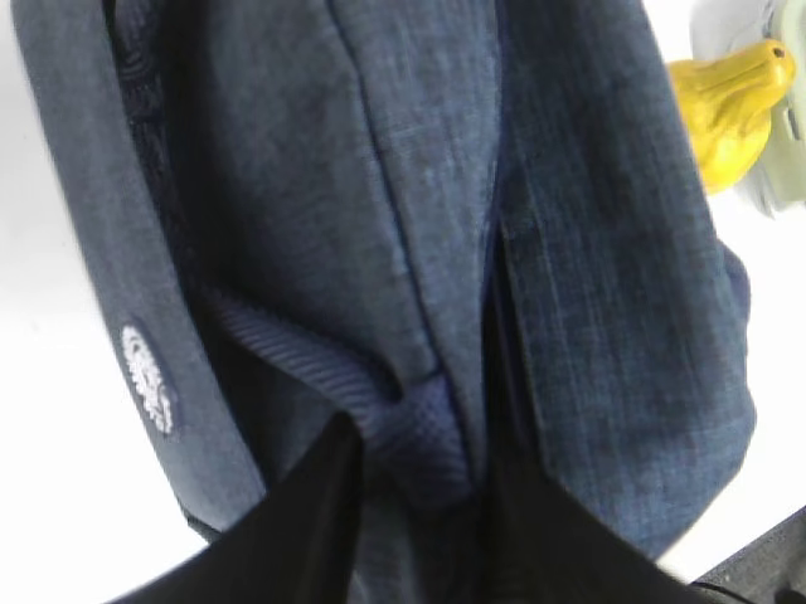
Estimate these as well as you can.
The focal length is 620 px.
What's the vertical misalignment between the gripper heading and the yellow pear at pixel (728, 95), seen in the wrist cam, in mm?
52 millimetres up
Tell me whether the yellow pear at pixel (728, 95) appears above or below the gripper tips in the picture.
Above
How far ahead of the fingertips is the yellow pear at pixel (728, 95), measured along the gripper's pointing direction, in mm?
About 205 millimetres
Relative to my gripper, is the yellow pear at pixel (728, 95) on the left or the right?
Right
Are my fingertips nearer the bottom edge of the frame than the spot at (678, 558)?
No
